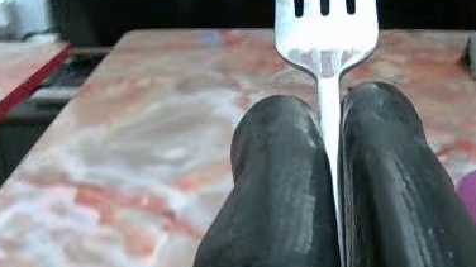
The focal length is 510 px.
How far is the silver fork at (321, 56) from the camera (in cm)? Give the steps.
Physical size ≈ 1.9 cm
Edge pixels: (282, 56), (367, 56)
Apparent size = 367 - 282 = 85 px
Depth = focal length · physical size / apparent size = 510 · 1.9 / 85 = 11.4 cm
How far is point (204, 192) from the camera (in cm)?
41.3
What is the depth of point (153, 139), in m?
0.504
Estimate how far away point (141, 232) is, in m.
0.366
